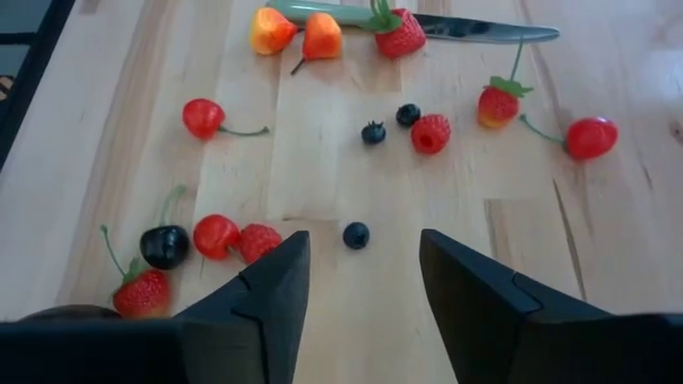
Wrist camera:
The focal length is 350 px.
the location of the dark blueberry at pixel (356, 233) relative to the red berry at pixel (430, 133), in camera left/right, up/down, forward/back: 44 mm to the left, 57 mm down and 12 mm back
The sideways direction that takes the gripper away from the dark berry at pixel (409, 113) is left.
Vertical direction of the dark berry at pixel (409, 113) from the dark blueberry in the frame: up
